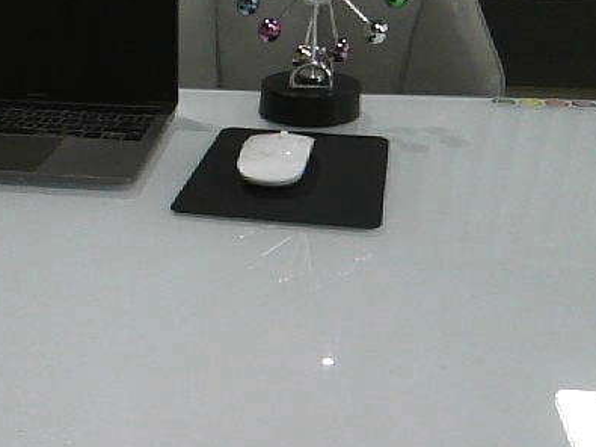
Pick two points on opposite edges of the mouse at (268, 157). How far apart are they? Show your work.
Actual size: about 5.8 cm
Opposite edges: (239, 157), (308, 157)
Apparent size = 308 - 239 = 69 px
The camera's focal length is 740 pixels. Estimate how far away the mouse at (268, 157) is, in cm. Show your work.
Distance from the camera = focal length * actual size / apparent size = 740 * 5.8 / 69 = 62.2 cm
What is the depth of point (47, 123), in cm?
72.9
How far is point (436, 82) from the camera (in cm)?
92.1
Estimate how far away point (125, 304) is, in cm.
46.6
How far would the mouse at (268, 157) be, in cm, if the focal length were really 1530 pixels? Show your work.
Distance from the camera = focal length * actual size / apparent size = 1530 * 5.8 / 69 = 128.6 cm
